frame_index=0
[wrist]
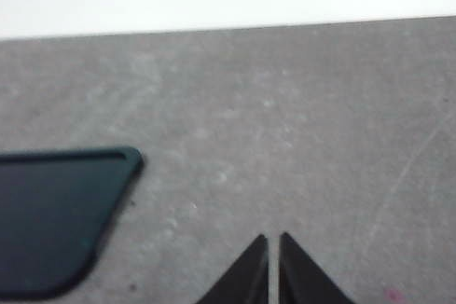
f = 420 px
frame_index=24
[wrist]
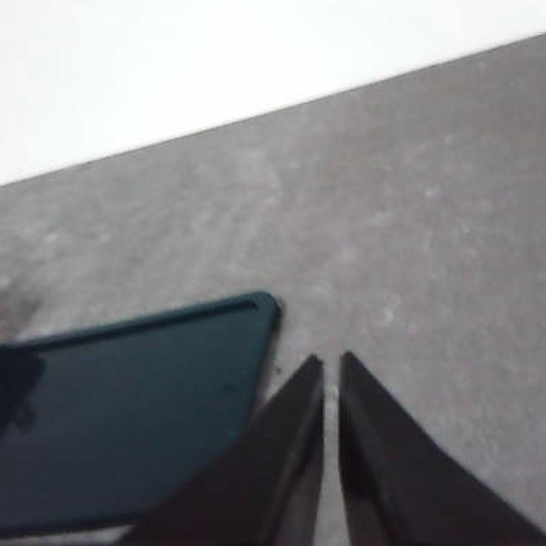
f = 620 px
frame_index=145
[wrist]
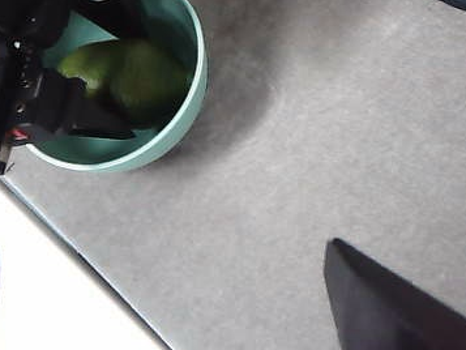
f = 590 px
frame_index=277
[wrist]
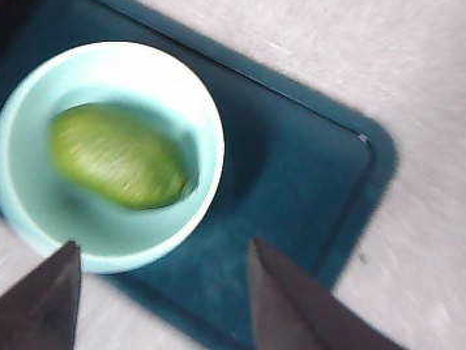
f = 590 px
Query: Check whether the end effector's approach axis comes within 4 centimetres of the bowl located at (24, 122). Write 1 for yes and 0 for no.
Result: 0
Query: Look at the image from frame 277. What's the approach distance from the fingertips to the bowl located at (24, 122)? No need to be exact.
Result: 20 centimetres
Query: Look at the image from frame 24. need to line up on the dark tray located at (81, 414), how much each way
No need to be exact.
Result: 16 centimetres to the left / 19 centimetres down
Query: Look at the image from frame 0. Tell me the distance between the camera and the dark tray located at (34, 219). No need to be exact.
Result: 32 centimetres
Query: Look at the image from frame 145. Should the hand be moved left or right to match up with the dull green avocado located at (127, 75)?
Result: left
